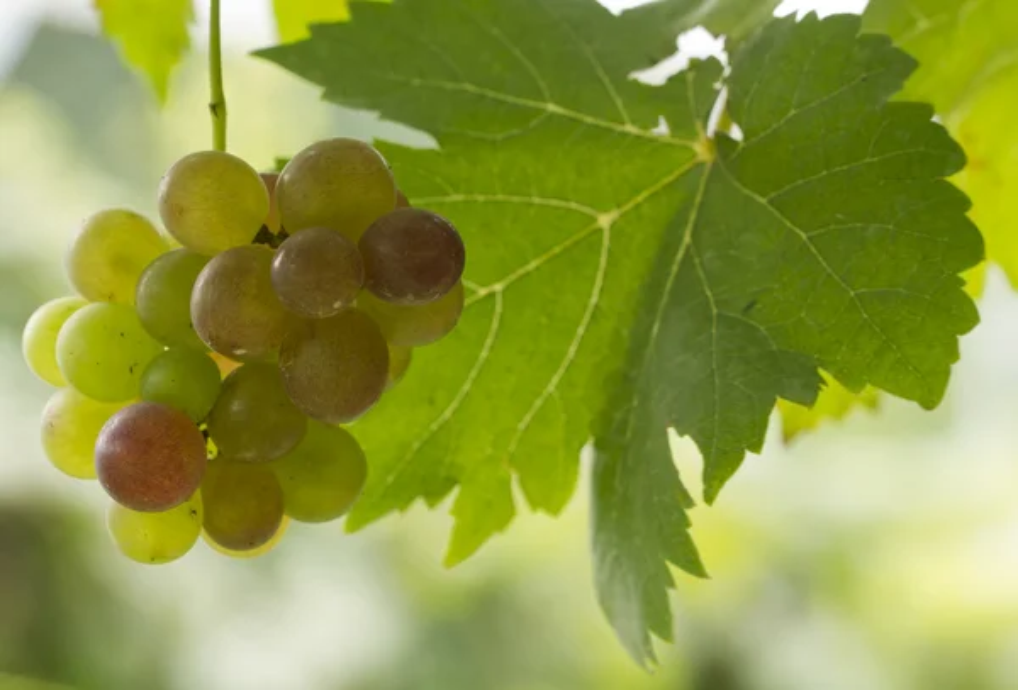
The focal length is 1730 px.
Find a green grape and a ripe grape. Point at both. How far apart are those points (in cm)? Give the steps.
Green grape: at (335, 187), depth ~ 27.2 cm
Ripe grape: at (335, 367), depth ~ 26.7 cm
Offset across the image ~ 2.8 cm
Depth offset = 27.2 - 26.7 = 0.5 cm
Total distance = sqrt(offset across the image**2 + depth offset**2) = sqrt(2.8**2 + 0.5**2) = 2.8 cm
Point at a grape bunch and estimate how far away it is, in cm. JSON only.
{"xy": [240, 343], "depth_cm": 27.0}
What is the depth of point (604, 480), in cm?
36.9
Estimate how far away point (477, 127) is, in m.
0.36
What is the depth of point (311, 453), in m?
0.29
